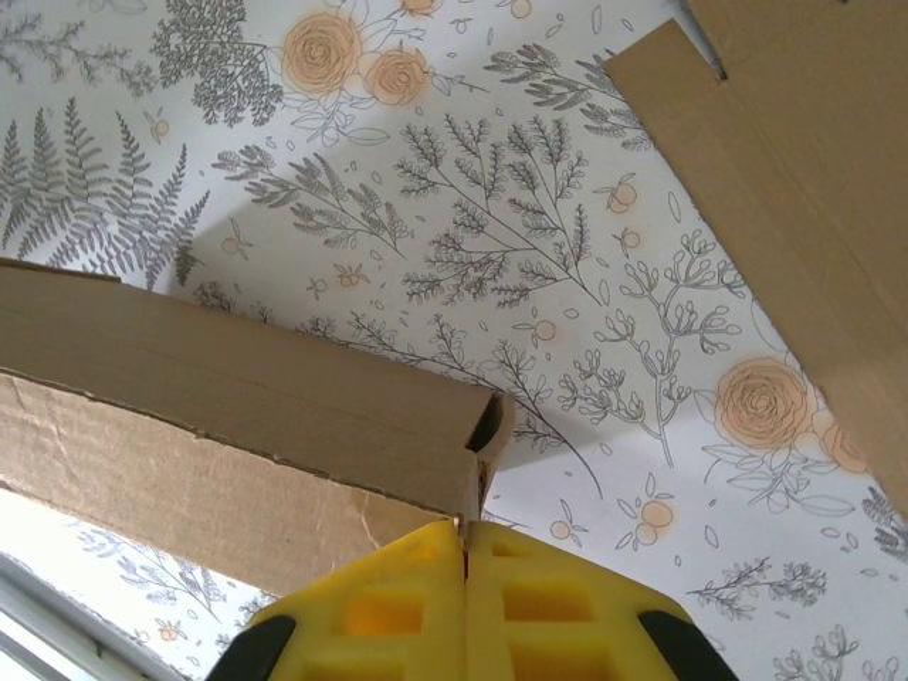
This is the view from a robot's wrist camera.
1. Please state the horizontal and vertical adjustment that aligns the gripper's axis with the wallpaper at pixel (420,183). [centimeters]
left by 1.7 centimeters; up by 2.8 centimeters
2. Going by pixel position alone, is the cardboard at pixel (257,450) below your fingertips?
no
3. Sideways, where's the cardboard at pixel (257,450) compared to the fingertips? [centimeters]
left by 3.9 centimeters
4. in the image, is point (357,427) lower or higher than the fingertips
higher
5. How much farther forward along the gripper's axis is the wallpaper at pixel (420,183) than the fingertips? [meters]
0.197 meters
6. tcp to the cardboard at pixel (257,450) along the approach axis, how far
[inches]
0.7 inches
